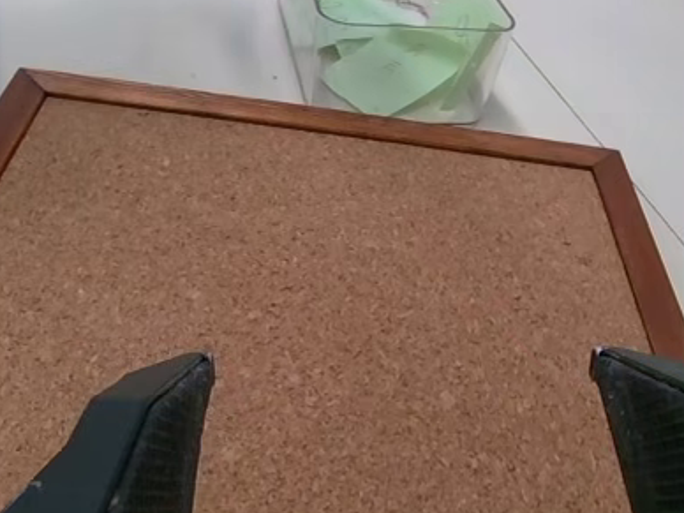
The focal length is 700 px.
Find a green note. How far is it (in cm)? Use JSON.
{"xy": [404, 64], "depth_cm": 35.4}
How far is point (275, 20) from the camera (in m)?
0.409
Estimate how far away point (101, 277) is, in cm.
25.2
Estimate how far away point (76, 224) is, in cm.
26.9
